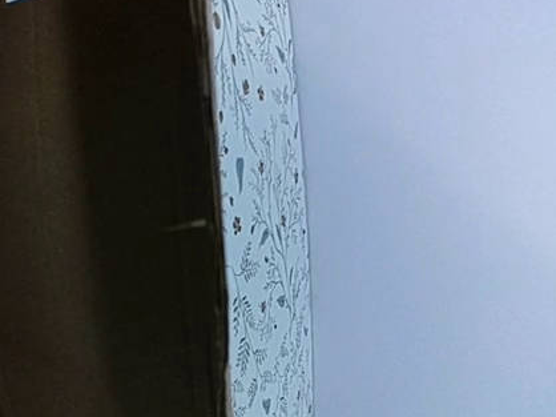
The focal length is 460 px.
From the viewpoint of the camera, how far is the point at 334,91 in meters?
0.565

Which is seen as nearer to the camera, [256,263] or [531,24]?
[256,263]

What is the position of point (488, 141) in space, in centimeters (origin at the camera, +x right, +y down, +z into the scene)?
(26.4, -8.4, 52.4)

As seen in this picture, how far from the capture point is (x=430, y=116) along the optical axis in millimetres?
539

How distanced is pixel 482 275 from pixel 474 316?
61 millimetres

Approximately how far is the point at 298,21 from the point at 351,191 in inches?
9.05

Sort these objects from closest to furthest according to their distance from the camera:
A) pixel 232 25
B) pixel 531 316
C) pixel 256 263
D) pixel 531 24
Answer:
pixel 232 25, pixel 256 263, pixel 531 24, pixel 531 316

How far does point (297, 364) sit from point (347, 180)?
0.251 meters

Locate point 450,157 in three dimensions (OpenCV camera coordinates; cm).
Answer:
(21.7, -6.5, 54.4)

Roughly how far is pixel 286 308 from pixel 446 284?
0.741 ft

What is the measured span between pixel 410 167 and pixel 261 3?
0.884 feet

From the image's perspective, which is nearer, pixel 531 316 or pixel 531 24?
pixel 531 24

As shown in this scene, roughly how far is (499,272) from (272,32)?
0.416 metres

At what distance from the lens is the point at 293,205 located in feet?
1.803

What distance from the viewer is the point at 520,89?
0.496m

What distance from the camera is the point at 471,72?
510mm

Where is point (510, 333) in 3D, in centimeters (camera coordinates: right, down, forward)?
(33.2, 16.9, 57.0)

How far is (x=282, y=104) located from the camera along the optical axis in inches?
20.09

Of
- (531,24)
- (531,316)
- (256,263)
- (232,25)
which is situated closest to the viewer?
(232,25)

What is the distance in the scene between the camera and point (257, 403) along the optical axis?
17.24 inches

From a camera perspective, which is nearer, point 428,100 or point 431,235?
point 428,100

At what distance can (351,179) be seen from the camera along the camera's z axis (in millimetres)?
587

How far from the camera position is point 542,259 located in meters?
0.535
